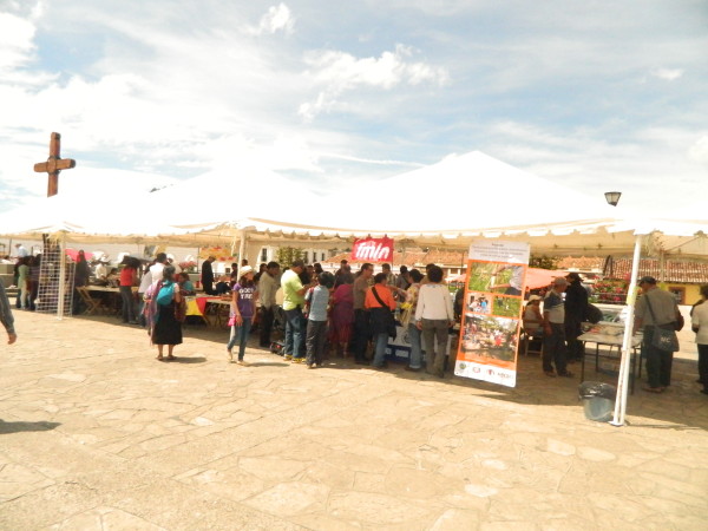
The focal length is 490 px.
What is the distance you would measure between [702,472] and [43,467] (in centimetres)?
545

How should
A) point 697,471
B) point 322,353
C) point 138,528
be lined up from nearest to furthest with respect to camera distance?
point 138,528 < point 697,471 < point 322,353

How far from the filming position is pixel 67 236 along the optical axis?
13656 mm

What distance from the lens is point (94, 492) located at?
135 inches

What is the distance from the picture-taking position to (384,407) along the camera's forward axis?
582 cm

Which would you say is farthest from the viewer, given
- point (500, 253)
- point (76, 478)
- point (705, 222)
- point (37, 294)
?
point (37, 294)

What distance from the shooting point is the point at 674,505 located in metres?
3.63

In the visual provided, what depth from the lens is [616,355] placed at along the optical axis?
1077cm

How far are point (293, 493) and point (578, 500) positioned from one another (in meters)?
2.11

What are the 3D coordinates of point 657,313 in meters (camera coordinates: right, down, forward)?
(4.50, 0.71, 7.31)

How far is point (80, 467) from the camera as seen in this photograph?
381 centimetres

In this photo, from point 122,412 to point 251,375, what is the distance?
83.3 inches

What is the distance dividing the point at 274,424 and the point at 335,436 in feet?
2.24

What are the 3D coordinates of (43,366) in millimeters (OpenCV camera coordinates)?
(-4417, 1433, 7012)

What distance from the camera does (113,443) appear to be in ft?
14.2

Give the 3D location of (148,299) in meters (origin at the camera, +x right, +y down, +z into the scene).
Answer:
(-3.63, 0.59, 8.70)

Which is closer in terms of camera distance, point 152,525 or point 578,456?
point 152,525

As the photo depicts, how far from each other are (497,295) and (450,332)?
2.39m

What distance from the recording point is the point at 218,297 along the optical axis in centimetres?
1098

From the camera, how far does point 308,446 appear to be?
4.46 metres

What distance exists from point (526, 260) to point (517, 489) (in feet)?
10.9

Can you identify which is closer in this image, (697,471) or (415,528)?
(415,528)
